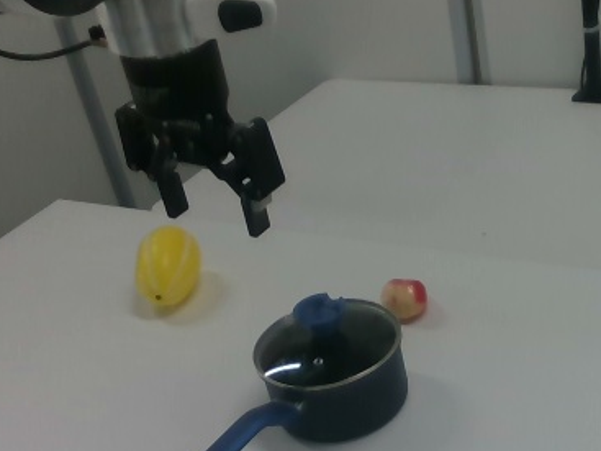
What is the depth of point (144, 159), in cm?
86.8
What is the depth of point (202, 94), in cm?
77.3
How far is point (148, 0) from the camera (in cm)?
71.4
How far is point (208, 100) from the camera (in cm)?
78.0
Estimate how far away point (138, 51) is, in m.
0.737
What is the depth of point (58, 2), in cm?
63.9
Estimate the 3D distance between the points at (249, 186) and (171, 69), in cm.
11.3
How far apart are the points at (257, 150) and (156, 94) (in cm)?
8.8
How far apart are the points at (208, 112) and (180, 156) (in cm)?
6.5
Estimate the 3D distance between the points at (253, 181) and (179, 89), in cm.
9.1
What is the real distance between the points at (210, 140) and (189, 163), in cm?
4.1
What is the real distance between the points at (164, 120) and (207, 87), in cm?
4.2
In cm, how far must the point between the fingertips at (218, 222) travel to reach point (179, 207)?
4.4
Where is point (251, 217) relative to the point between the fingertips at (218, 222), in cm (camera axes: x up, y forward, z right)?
0.1, -4.0, 3.7
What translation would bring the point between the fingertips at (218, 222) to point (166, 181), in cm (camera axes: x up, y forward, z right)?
3.5, -0.5, -4.5
